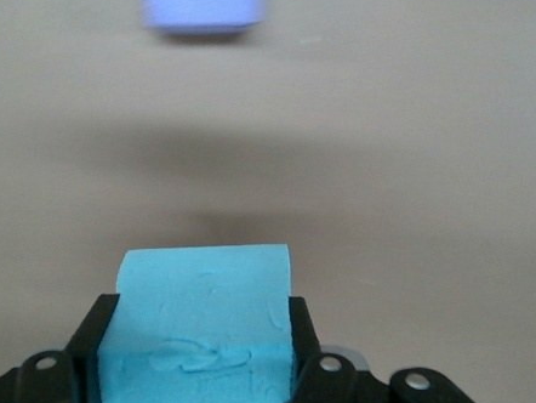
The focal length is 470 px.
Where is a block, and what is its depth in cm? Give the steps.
Location: (198, 352)
Edges: (104, 336), (290, 336)
Size in pixels = 290 - 104 = 186 px
Actual size ~ 5.2 cm
Depth = focal length * actual size / size in pixels = 470 * 5.2 / 186 = 13.1 cm
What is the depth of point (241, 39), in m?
0.304
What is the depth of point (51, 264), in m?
0.326
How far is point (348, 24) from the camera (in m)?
0.306
